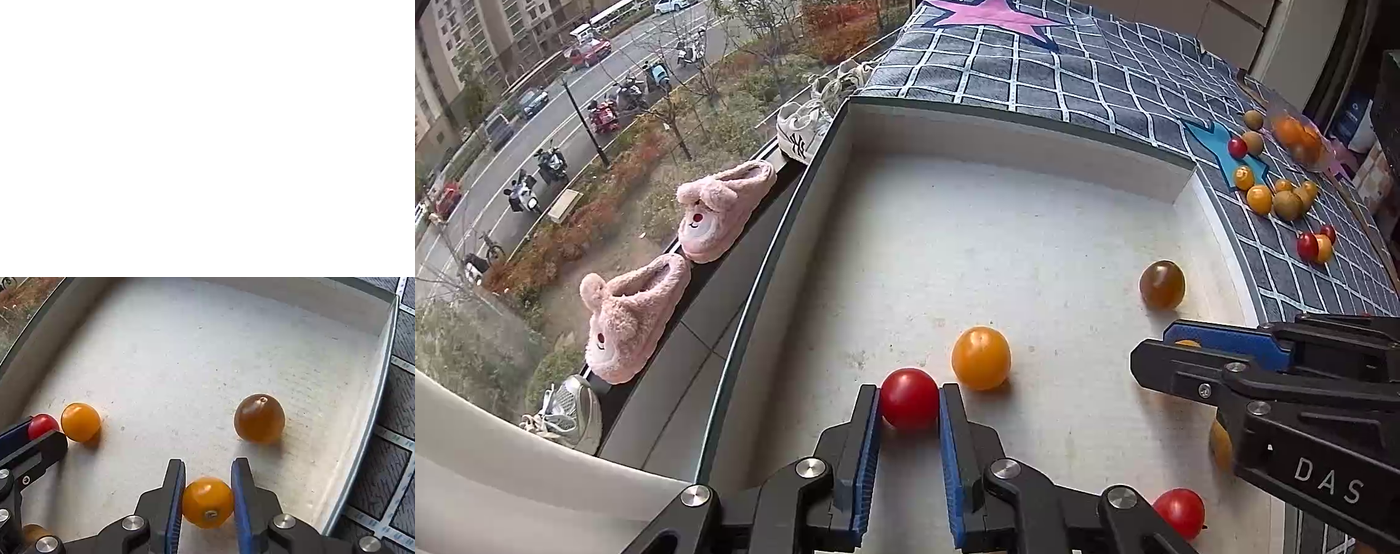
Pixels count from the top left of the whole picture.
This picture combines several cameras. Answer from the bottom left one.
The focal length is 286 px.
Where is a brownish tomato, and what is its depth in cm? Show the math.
Location: (259, 423)
Endpoints: (234, 412), (285, 425)
Apparent size = √((285 − 234)² + (425 − 412)²) = 53 px
Actual size ≈ 2.3 cm
Depth = focal length × actual size ÷ apparent size = 286 × 2.3 ÷ 53 = 12.4 cm
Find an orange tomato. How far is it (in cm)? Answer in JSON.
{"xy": [209, 502], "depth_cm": 10.3}
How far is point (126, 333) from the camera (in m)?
0.183
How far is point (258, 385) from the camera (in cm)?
14.6
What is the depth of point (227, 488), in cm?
10.8
